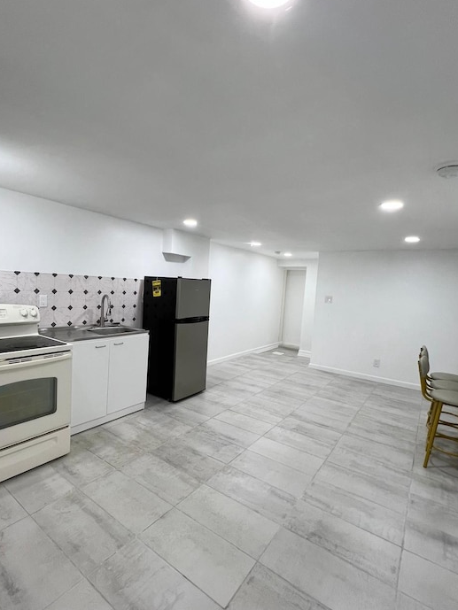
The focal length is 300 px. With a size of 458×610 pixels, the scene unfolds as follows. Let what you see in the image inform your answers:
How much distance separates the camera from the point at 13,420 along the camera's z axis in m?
2.06

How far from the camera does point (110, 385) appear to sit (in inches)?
117

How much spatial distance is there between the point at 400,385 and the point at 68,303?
5053mm

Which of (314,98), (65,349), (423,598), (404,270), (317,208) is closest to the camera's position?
(314,98)

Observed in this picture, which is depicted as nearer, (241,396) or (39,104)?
(39,104)

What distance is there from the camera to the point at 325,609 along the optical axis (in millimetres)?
1417

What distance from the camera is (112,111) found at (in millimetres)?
1353

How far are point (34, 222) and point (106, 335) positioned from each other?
4.17ft

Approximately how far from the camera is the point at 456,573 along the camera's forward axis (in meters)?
1.69

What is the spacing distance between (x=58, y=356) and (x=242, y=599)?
190 centimetres

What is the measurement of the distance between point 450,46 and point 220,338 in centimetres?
510

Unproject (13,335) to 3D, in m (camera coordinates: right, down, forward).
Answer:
(-1.82, 0.26, 2.48)

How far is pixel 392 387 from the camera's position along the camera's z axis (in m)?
5.03

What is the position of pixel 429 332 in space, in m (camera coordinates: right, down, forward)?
(3.07, 0.43, 4.86)

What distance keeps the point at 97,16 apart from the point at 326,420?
12.2 feet

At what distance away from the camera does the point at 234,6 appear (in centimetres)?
81

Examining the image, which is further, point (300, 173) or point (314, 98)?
point (300, 173)

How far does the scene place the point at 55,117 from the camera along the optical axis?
1.42 metres

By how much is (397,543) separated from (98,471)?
2024 mm

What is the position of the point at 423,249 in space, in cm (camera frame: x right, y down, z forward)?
(296, -85, 483)

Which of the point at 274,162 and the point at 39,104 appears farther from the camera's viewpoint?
the point at 274,162

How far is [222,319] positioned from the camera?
5.74m

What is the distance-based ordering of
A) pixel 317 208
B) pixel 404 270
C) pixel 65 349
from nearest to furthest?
pixel 65 349 < pixel 317 208 < pixel 404 270
